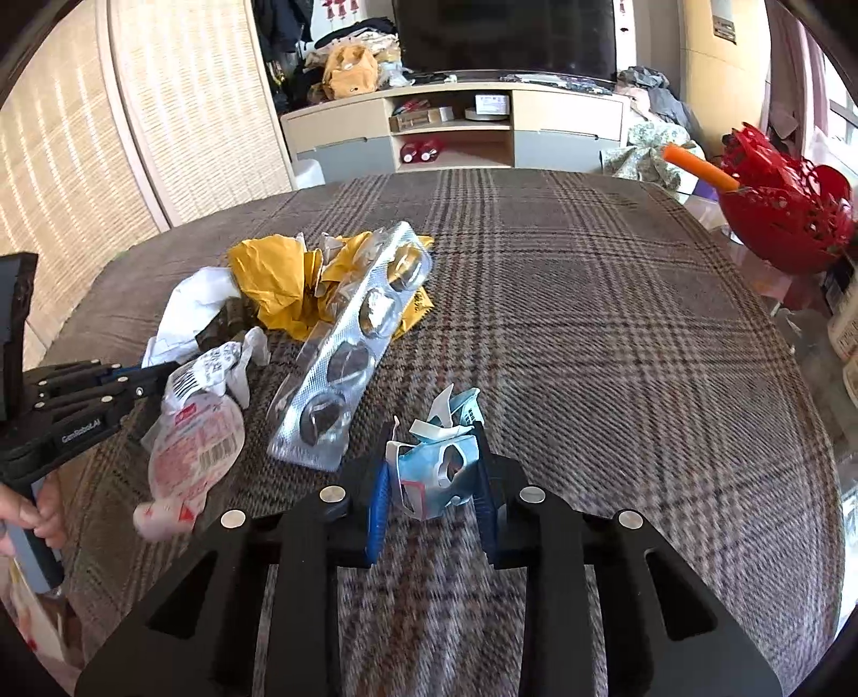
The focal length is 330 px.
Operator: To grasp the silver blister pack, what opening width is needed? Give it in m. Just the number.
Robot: 0.031
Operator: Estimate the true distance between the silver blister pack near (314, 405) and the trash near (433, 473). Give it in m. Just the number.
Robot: 0.055
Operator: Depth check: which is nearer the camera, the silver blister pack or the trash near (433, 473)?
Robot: trash
